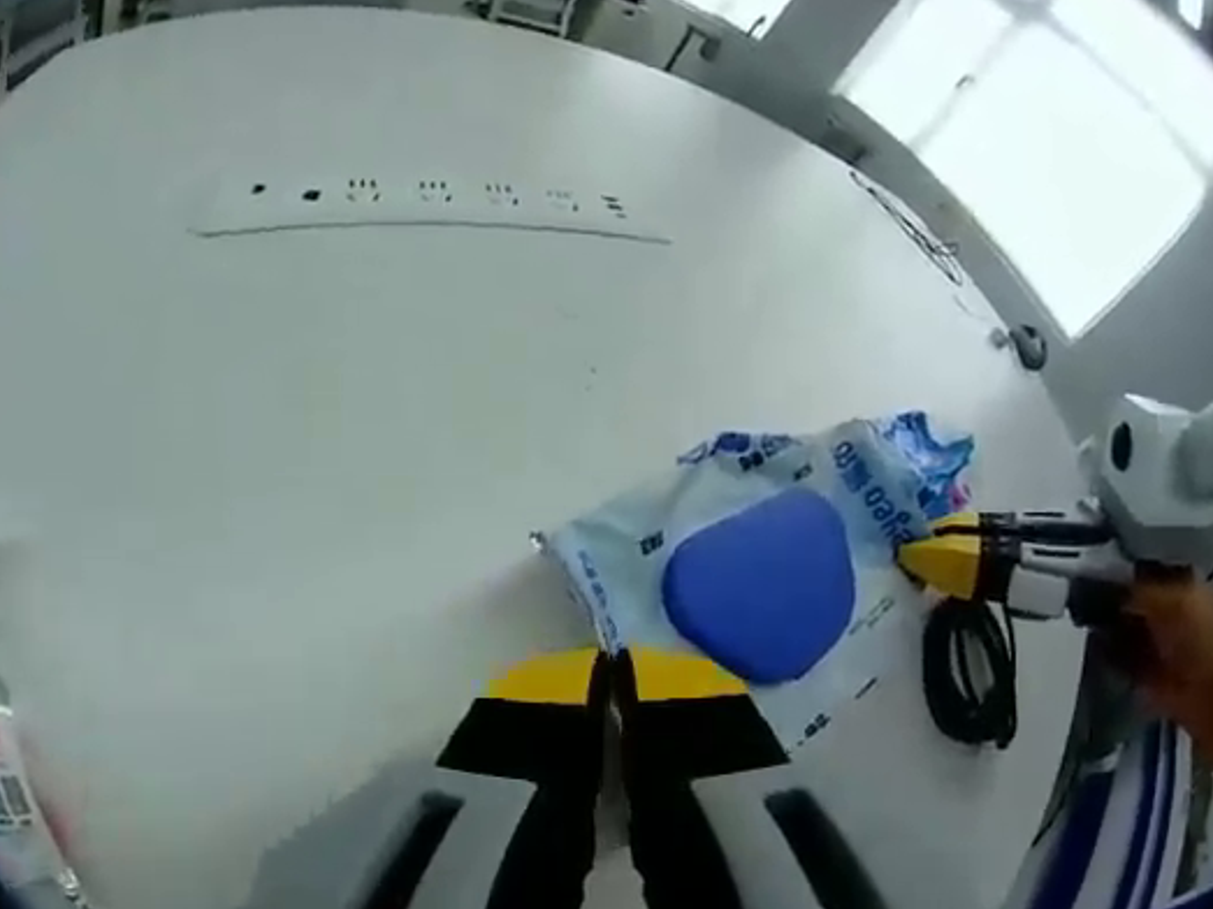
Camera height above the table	0.148 m
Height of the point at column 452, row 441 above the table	0.000 m
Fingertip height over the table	0.029 m
